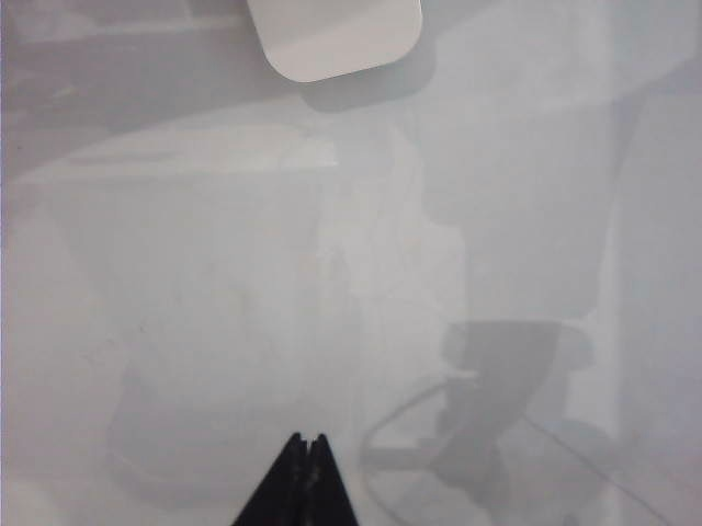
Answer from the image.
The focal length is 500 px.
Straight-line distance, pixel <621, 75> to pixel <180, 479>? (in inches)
My estimate is 11.1 in.
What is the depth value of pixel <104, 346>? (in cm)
The depth is 24.5 cm.
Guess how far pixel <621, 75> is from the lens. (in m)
About 0.213 m from the camera.
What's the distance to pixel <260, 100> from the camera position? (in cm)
About 21.6 cm.
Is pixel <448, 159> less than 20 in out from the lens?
yes
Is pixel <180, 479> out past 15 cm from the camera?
yes
